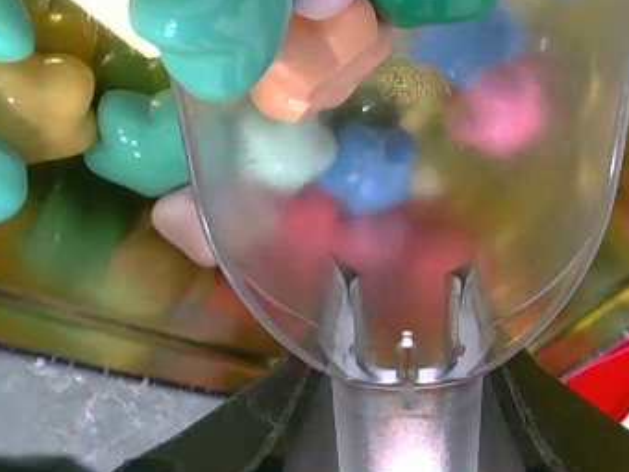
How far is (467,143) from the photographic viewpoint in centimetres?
9.3

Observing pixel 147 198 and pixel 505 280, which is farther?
pixel 147 198

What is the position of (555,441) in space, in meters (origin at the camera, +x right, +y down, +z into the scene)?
(0.027, 0.023, 0.078)

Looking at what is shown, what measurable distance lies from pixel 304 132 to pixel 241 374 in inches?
2.93

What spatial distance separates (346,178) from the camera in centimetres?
9.5

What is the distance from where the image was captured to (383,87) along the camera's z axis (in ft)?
0.300

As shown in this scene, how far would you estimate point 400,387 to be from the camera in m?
0.105

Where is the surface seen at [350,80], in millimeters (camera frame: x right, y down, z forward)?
(5, -19, 90)

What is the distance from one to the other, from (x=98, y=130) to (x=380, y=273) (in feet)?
0.209

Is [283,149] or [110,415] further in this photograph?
[110,415]

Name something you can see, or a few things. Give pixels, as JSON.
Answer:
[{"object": "clear plastic scoop", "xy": [570, 63]}]

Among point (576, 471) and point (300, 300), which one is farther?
point (300, 300)

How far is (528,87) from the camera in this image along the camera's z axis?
9.0 centimetres

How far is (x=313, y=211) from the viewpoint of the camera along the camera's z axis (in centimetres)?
9.7

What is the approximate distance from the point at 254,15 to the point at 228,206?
3.0 centimetres

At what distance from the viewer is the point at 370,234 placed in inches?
3.79

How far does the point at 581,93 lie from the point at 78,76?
0.274 ft

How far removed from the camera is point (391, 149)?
0.306ft
